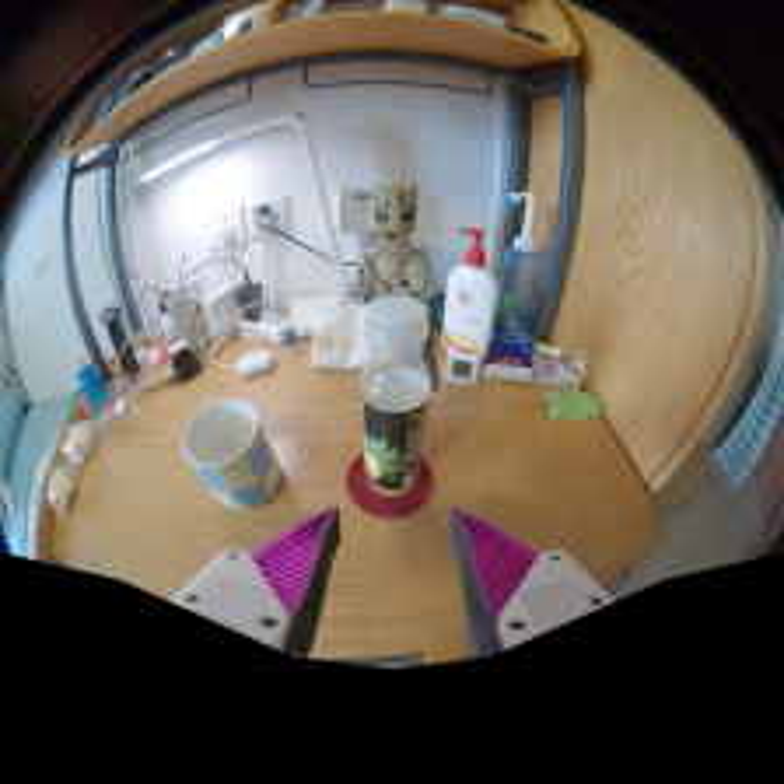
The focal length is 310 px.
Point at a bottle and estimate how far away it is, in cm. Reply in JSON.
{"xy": [397, 379], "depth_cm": 21.1}
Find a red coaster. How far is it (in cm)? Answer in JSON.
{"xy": [376, 505], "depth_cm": 28.1}
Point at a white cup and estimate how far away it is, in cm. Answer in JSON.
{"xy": [225, 446], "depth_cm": 29.7}
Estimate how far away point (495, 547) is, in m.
0.103
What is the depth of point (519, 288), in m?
0.460
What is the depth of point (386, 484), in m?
0.277
